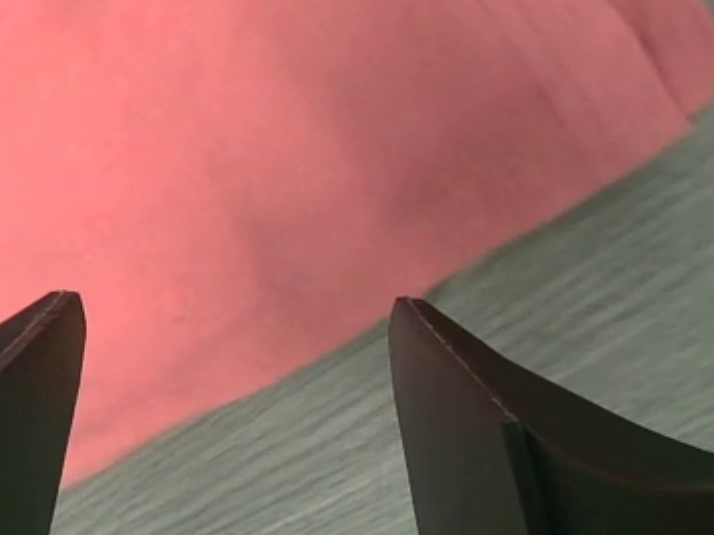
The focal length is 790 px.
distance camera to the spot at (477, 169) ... 18.8 cm
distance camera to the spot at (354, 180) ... 19.9 cm
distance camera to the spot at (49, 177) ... 23.8 cm
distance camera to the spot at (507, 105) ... 18.3 cm
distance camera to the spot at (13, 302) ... 25.3 cm
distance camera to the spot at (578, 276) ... 18.4 cm
